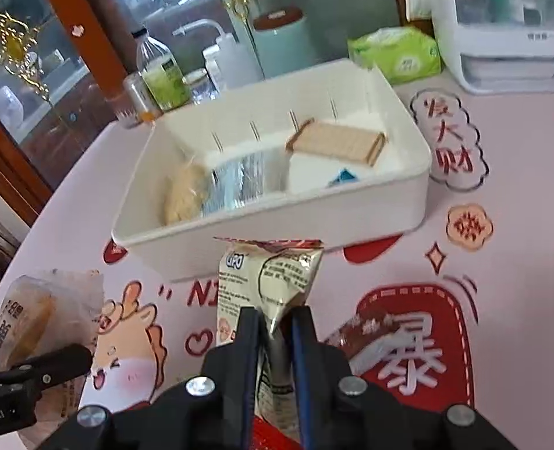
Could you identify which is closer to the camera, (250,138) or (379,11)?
(250,138)

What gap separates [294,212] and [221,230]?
6.7 centimetres

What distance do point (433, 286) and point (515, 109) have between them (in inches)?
12.22

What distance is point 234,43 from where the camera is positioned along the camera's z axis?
0.546 m

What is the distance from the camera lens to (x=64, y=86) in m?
0.820

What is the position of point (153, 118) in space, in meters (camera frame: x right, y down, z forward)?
(-0.256, -0.221, 0.686)

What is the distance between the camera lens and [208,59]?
2.003ft

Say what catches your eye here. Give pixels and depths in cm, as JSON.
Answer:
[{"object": "Lipo biscuit packet", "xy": [267, 272], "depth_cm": 12.1}]

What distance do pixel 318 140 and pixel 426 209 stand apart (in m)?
0.174

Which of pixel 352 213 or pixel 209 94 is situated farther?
pixel 209 94

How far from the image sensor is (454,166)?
0.368 meters

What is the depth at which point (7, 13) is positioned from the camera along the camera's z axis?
1.997 feet

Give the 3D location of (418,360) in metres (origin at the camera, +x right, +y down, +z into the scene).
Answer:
(0.111, 0.106, 0.250)

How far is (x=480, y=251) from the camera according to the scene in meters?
0.290

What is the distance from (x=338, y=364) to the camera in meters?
0.088

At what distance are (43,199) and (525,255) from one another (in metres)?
1.471

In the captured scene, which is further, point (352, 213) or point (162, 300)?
point (162, 300)

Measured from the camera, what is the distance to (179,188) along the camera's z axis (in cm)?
43.1
